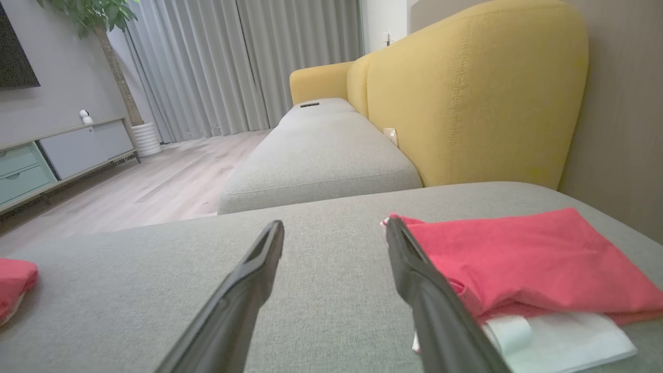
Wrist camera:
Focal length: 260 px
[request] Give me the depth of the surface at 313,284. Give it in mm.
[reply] Relative to the camera, the surface at 313,284 sits at a depth of 259 mm.
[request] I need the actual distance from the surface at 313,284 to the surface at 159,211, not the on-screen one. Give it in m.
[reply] As the crow flies, the surface at 313,284 to the surface at 159,211 is 1.559 m.
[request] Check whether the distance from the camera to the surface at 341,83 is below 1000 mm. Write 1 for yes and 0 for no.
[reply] 0
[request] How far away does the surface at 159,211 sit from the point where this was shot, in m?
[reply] Along the camera's viewing axis, the surface at 159,211 is 1.468 m out.
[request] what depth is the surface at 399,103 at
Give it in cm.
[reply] The surface at 399,103 lies at roughly 87.1 cm from the camera.
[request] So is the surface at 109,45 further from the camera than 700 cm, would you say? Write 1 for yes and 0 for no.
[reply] 0
